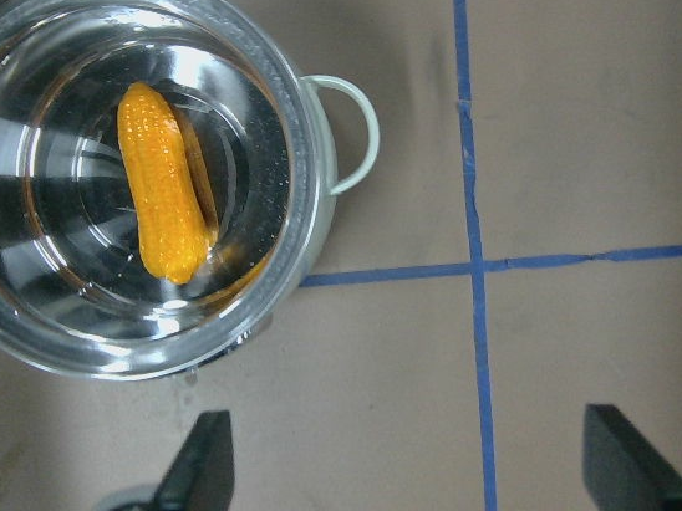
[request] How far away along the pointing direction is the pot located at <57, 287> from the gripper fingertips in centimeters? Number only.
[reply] 21.8
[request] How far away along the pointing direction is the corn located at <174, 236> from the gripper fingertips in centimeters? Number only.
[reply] 22.1
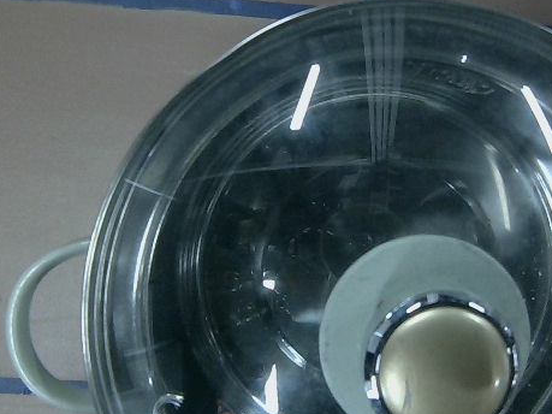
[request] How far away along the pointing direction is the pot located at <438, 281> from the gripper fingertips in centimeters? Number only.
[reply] 1.5
